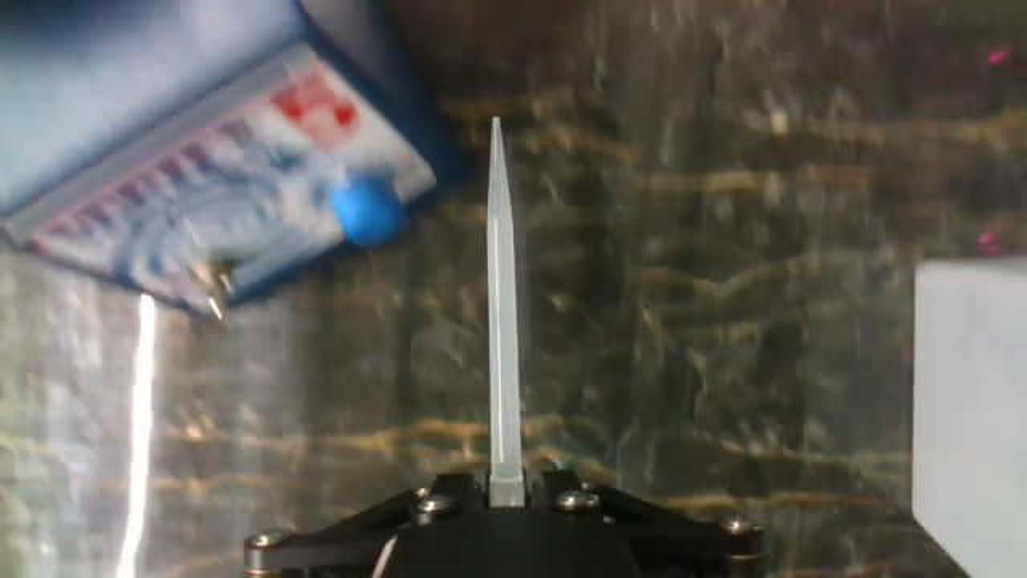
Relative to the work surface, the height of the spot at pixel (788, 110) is 0 centimeters.
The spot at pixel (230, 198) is 10 centimeters above the work surface.
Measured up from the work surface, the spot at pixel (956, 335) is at 4 centimeters.
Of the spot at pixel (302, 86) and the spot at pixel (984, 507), the spot at pixel (302, 86) is higher.
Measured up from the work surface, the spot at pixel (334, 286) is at 0 centimeters.
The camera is 32 centimeters above the work surface.
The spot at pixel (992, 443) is 7 centimeters above the work surface.
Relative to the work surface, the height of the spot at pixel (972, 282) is 4 centimeters.
